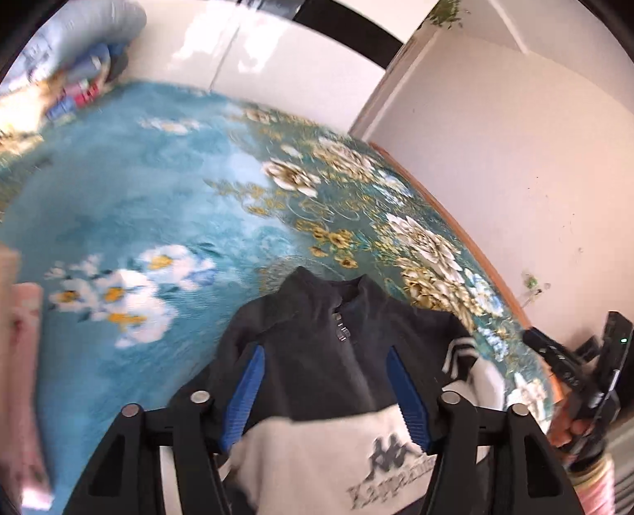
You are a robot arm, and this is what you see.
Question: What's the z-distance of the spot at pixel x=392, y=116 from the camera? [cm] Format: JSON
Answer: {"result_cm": 283.8}

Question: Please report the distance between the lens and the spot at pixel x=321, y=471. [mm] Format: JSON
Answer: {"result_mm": 170}

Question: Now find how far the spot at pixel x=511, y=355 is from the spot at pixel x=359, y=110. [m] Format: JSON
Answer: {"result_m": 1.785}

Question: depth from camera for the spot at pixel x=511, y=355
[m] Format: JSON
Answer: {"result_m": 0.487}

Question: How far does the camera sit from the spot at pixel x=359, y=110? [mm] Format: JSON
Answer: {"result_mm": 1637}

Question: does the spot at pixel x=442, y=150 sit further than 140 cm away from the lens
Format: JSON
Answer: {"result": true}

